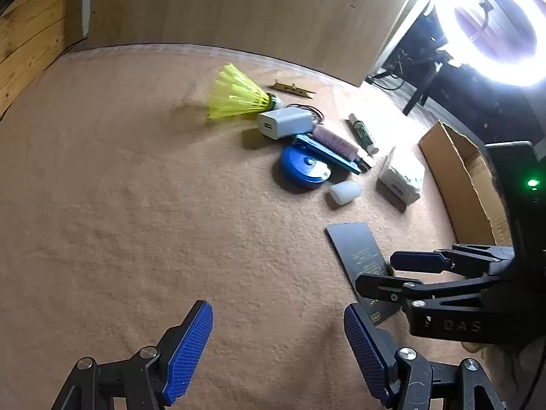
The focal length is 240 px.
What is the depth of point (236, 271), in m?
0.171
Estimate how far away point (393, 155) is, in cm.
25.8
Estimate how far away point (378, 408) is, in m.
0.156
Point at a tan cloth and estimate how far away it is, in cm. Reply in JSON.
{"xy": [118, 210], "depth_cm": 15.8}
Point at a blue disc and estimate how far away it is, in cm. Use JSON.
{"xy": [303, 169], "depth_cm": 21.1}
